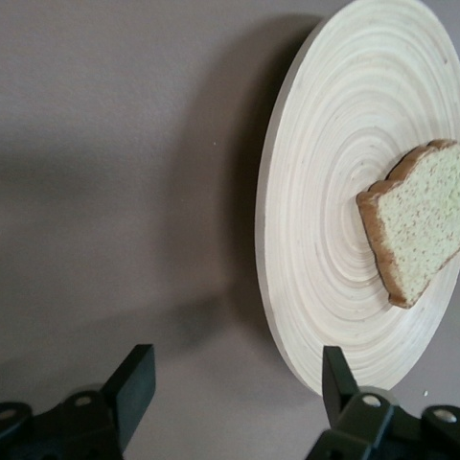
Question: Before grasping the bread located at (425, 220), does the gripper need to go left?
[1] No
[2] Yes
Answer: 1

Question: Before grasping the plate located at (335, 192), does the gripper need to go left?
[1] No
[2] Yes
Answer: 1

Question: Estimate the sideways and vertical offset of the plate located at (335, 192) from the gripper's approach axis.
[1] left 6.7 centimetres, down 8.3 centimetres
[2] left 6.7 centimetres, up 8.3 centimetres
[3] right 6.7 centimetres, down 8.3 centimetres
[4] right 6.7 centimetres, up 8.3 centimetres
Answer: 4

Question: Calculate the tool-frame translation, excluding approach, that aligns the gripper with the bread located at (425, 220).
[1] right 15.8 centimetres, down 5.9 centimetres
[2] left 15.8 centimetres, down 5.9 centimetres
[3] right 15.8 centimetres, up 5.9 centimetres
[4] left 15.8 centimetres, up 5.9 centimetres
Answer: 3

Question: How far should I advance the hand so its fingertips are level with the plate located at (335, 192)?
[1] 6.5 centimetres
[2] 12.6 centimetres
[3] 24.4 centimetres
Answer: 2

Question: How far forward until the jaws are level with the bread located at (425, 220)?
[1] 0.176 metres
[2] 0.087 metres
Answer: 1

